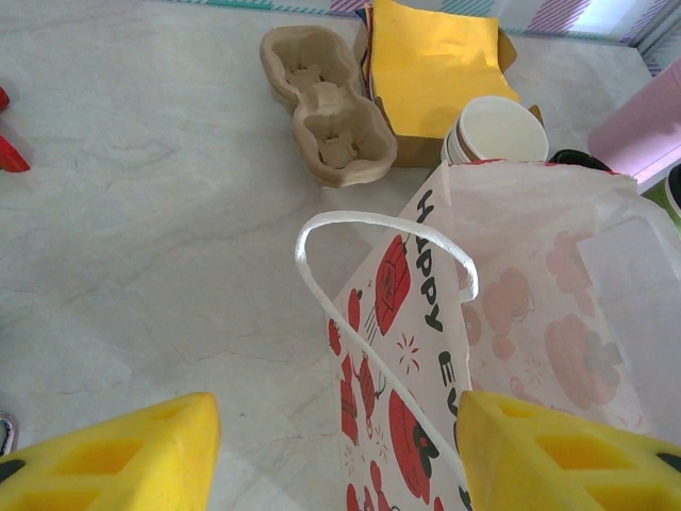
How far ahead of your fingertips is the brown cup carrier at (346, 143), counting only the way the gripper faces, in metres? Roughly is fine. 0.43
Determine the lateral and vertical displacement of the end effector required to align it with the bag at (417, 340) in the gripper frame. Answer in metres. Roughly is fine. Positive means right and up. (0.04, -0.05)
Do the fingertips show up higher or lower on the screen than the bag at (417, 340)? lower
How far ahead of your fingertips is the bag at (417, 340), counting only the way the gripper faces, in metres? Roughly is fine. 0.10
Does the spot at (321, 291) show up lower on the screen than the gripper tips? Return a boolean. false
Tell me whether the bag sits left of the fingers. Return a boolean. false
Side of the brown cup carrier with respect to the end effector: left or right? right
